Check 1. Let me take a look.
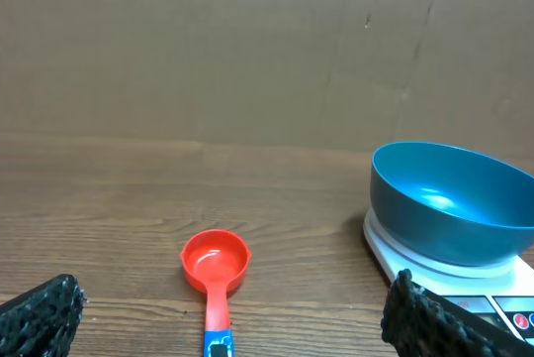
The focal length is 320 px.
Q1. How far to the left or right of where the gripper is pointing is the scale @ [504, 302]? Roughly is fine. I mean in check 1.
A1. right: 0.24 m

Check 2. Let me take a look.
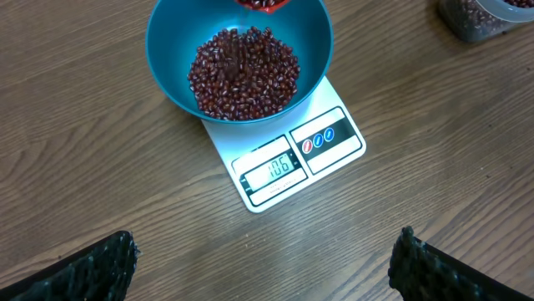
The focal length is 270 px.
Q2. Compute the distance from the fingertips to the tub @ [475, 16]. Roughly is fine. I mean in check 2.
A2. 0.39 m

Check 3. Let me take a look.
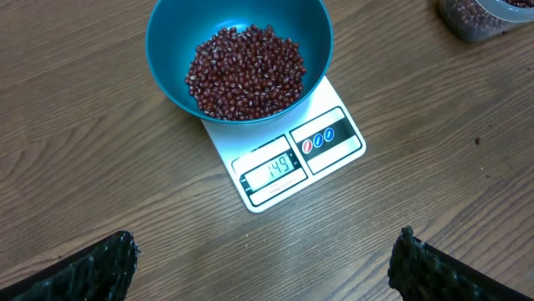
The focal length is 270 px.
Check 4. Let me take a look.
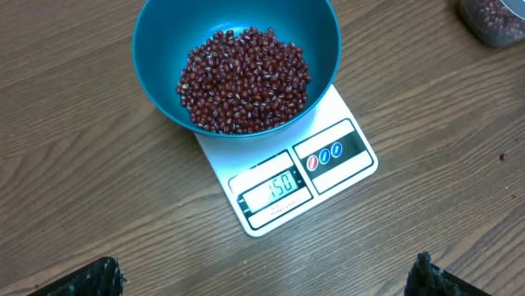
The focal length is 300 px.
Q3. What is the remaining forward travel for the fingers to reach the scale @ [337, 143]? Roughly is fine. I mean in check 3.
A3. 0.21 m

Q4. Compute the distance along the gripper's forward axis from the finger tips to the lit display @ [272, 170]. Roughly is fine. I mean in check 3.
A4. 0.19 m

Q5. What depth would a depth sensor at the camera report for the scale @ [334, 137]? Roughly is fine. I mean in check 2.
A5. 0.31 m

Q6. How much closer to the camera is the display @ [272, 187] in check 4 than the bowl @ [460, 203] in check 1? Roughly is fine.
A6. 0.09 m

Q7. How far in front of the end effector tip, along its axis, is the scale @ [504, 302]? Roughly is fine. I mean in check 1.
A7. 0.14 m

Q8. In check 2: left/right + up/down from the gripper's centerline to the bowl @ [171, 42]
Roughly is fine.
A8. left: 0.10 m, up: 0.05 m

